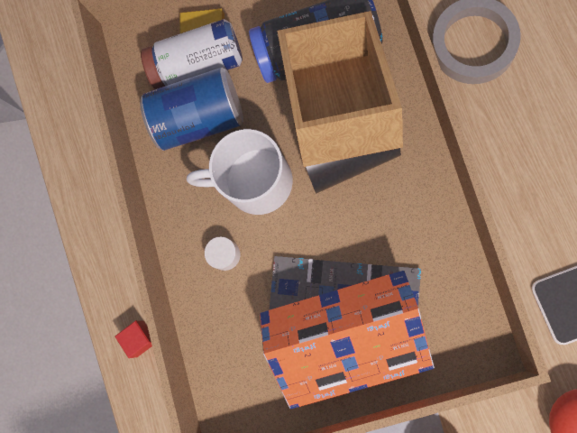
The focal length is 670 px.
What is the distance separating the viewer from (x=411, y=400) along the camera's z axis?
2.540ft

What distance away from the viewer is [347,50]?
2.581ft

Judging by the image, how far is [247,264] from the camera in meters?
0.828

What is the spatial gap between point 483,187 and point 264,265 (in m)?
0.280

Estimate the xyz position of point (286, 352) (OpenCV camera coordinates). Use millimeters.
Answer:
(-2, 141, 698)

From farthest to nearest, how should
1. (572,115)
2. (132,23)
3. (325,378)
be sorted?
(132,23) → (572,115) → (325,378)

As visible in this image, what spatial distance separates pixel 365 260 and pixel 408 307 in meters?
0.131

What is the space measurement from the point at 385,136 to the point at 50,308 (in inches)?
54.73

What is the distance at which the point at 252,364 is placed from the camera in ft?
2.648

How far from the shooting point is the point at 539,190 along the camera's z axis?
795mm

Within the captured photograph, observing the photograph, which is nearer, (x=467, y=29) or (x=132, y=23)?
(x=467, y=29)

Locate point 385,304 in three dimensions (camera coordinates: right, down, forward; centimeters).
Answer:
(10.1, 9.1, 69.9)

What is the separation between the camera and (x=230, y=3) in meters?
0.889

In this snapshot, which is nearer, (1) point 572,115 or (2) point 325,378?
(2) point 325,378

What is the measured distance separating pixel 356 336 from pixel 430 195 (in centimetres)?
21.3

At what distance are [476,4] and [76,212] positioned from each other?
1.860 ft

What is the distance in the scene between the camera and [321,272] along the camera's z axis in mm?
804

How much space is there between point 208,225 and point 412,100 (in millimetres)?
297

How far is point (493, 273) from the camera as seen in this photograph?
772 millimetres

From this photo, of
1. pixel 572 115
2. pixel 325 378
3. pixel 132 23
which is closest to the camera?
pixel 325 378

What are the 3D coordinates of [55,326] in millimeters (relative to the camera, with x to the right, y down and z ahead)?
(-628, 295, 1813)

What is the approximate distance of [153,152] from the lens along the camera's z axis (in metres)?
0.871
